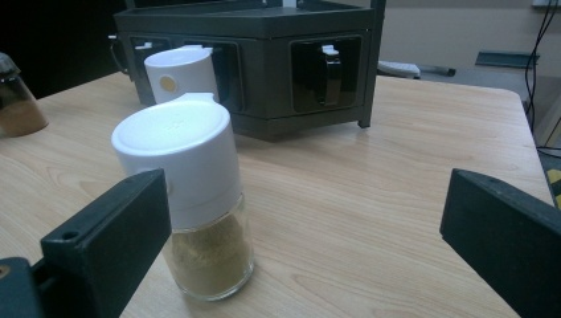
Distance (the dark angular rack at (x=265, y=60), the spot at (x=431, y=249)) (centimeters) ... 24
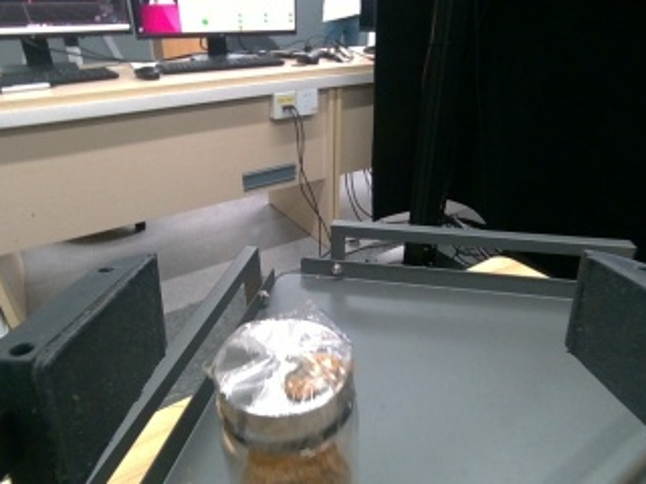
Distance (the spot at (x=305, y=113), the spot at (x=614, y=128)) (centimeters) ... 94
